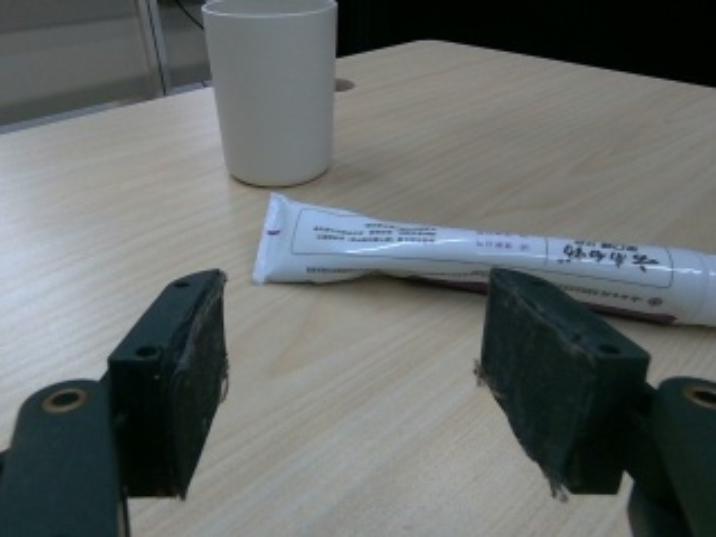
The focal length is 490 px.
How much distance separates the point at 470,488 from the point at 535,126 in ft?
1.054

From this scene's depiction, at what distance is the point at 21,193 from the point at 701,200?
405 mm

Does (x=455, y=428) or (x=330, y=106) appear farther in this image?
(x=330, y=106)

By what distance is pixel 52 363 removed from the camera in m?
0.173

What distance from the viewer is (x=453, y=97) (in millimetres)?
452

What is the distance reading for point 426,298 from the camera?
0.213 metres

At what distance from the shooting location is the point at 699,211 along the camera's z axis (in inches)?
11.15

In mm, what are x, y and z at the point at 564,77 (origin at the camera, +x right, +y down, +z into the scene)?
(209, -195, 510)

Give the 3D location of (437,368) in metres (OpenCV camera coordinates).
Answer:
(0.029, 0.037, 0.182)

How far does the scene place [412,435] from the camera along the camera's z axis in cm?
15.7

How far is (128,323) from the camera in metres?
0.193

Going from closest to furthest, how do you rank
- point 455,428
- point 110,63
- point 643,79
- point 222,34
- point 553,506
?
point 553,506, point 455,428, point 222,34, point 643,79, point 110,63

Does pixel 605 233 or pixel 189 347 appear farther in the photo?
pixel 605 233

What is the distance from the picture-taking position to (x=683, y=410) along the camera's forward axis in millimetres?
64

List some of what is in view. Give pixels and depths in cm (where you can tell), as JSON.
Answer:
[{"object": "cup", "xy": [271, 88], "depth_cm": 25.6}, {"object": "tube", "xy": [504, 262]}]

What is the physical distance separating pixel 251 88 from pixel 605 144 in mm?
256

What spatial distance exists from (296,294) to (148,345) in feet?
0.473

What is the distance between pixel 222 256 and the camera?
0.767ft
